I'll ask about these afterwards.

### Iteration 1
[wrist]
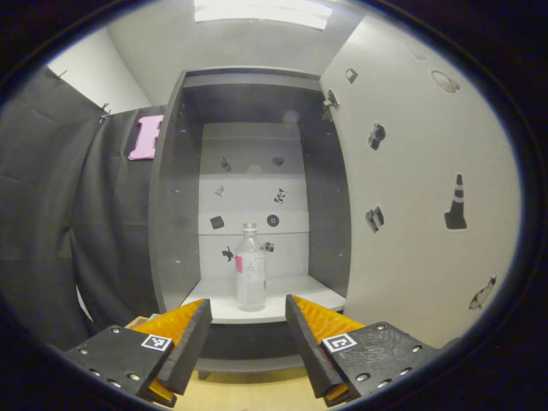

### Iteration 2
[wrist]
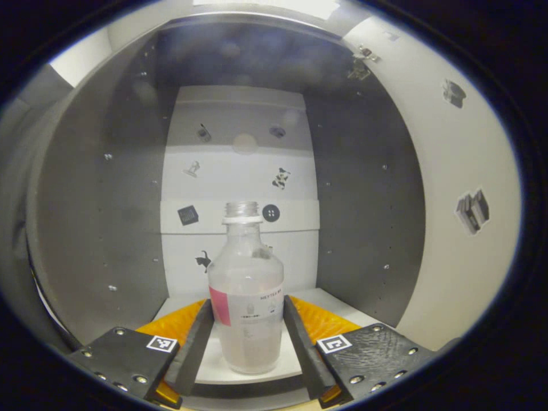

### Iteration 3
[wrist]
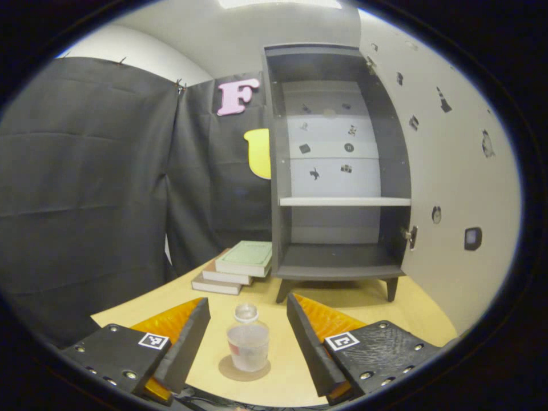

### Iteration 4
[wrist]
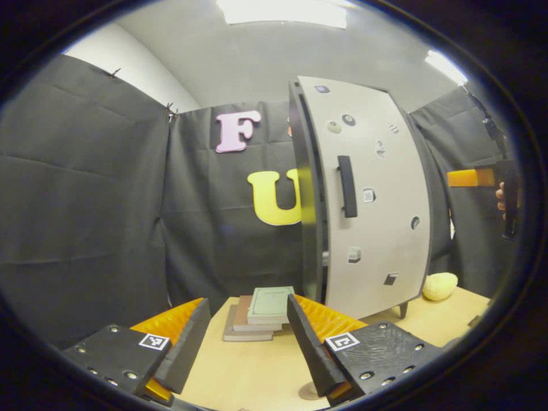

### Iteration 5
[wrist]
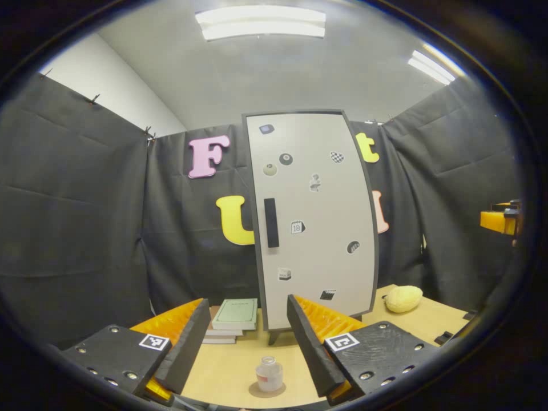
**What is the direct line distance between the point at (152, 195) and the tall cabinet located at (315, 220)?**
About 1067 mm

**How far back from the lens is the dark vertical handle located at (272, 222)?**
About 505 mm

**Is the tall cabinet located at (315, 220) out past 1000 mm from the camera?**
No

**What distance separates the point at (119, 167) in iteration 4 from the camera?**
About 628 mm

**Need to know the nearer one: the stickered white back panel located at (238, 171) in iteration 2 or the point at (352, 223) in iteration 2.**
The point at (352, 223) in iteration 2

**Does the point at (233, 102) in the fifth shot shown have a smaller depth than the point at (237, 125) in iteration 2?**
No

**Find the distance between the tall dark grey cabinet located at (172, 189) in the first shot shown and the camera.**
About 333 mm

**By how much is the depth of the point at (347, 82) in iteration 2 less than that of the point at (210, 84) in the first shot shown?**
77 mm

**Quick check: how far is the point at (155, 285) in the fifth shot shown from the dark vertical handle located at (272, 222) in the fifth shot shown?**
About 999 mm

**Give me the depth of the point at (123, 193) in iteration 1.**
About 664 mm

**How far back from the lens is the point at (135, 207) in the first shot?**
About 669 mm

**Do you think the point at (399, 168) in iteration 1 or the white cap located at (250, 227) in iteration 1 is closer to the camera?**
The point at (399, 168) in iteration 1

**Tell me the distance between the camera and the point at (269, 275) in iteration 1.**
About 551 mm

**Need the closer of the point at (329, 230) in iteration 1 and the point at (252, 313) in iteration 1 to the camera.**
The point at (252, 313) in iteration 1

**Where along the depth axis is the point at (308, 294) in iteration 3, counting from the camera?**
About 533 mm

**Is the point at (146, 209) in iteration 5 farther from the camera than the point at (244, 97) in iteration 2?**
Yes

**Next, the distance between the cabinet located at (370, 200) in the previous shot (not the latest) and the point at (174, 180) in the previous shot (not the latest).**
About 1011 mm

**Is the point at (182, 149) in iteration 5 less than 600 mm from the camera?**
No

